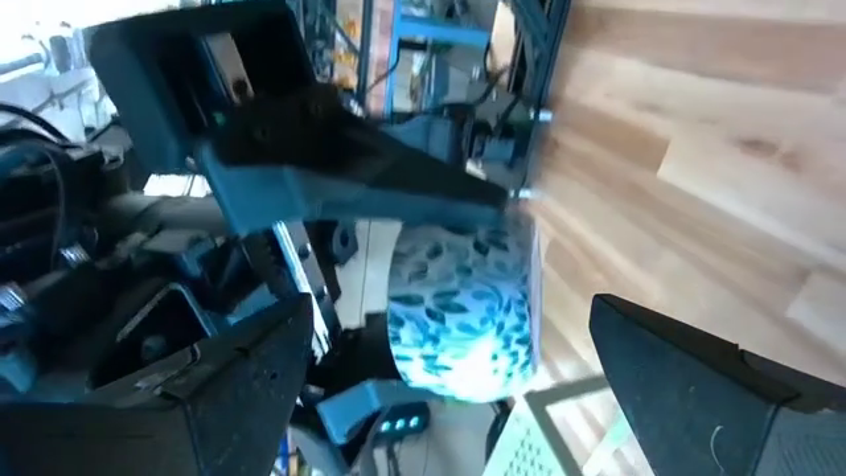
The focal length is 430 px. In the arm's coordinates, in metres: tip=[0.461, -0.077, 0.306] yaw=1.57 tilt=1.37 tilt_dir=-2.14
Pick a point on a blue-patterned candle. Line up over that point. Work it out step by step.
Blue-patterned candle: pixel (461, 311)
Where the gripper would land: (465, 316)
Gap right in the image ~ 0.001 m
Gap up in the image ~ 0.001 m
Image right, in the arm's axes = (cos(yaw), sin(yaw)) = (cos(1.57), sin(1.57)) = (0.001, 1.000)
Image up, in the arm's axes = (-sin(yaw), cos(yaw)) = (-1.000, 0.001)
Move = gap right * image right + gap up * image up = 0.001 * (0.001, 1.000) + 0.001 * (-1.000, 0.001) = (-0.001, 0.001) m
Target = tip + move = (0.461, -0.077) + (-0.001, 0.001) = (0.460, -0.076) m
Distance to move = sqrt((-0.001)**2 + 0.001**2) = 0.001 m
Lined up to begin with (within 0.02 m)? 0.001 < 0.02, so yes
